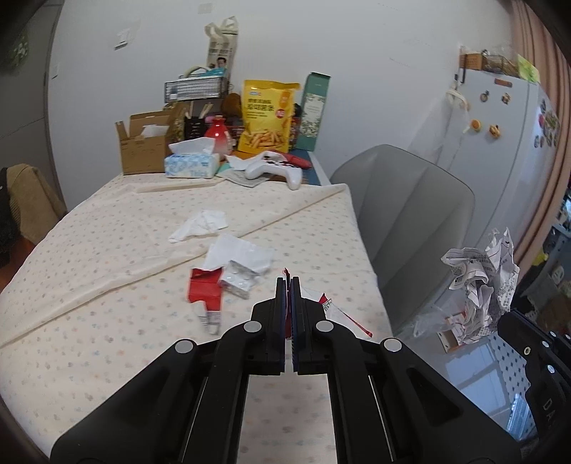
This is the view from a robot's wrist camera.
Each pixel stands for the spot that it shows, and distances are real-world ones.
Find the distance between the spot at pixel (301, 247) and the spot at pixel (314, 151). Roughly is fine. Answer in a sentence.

The distance from the spot at pixel (301, 247) to the spot at pixel (314, 151) is 0.76 meters.

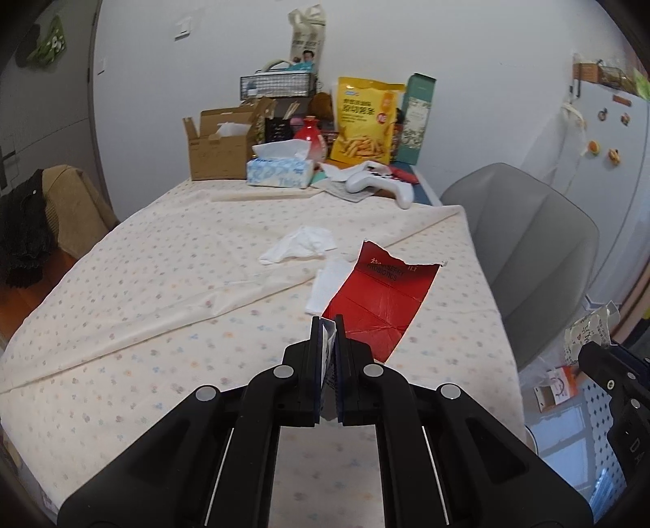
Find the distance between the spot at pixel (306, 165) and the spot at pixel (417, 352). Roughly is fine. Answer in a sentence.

The distance from the spot at pixel (306, 165) to the spot at pixel (417, 352) is 0.43 meters.

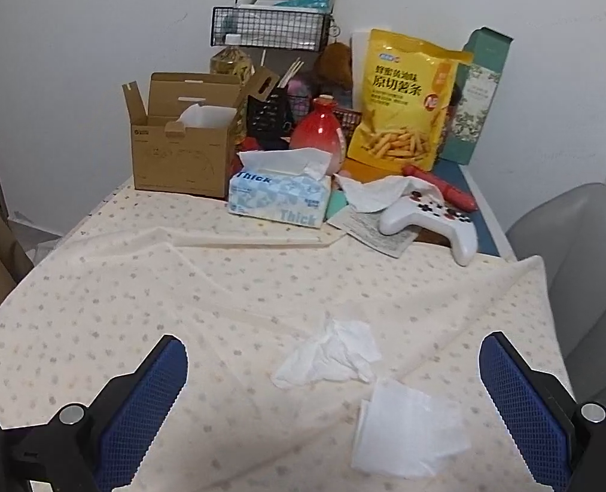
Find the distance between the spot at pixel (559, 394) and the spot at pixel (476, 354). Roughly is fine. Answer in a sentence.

The distance from the spot at pixel (559, 394) to the spot at pixel (476, 354) is 0.35 meters.

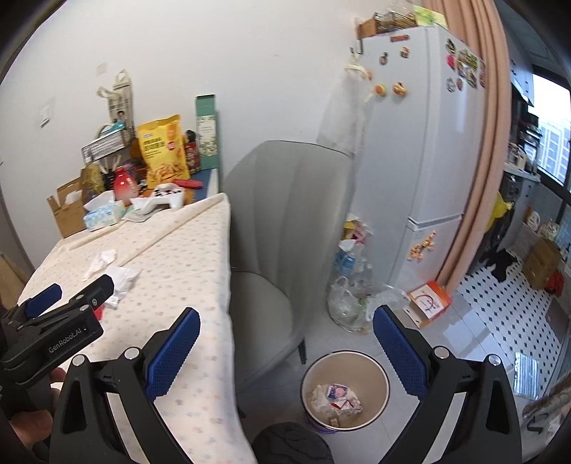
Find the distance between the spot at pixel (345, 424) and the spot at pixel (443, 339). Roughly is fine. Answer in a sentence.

The distance from the spot at pixel (345, 424) to the spot at pixel (443, 339) is 0.81 meters.

